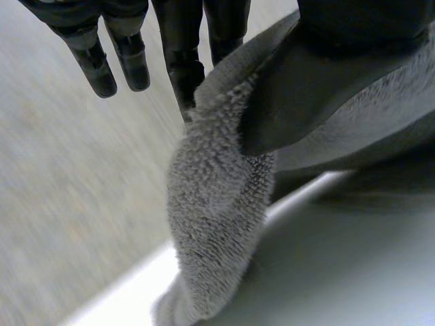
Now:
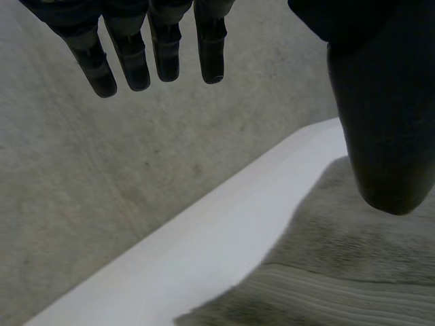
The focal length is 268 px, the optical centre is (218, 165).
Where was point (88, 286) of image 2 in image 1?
[153, 265]
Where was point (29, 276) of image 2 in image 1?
[104, 257]
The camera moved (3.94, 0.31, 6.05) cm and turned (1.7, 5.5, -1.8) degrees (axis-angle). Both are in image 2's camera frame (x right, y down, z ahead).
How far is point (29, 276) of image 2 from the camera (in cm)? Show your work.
Match in image 1: (104, 257)
Lens distortion: small
Corrected for the turn = (104, 257) rotated by (-1.7, -5.5, 1.8) degrees = (68, 266)
Disparity in x = 68 - 29 = 39 px
Pixels from centre = 68 - 218 = -150 px
Depth = (focal length × move right - pixels from centre × move ahead) / disparity = (268 × 3.94 - (-150) × 6.05) / 39 = (1055.92 - (-907.5)) / 39 = 1963.42 / 39 = 50.3 cm
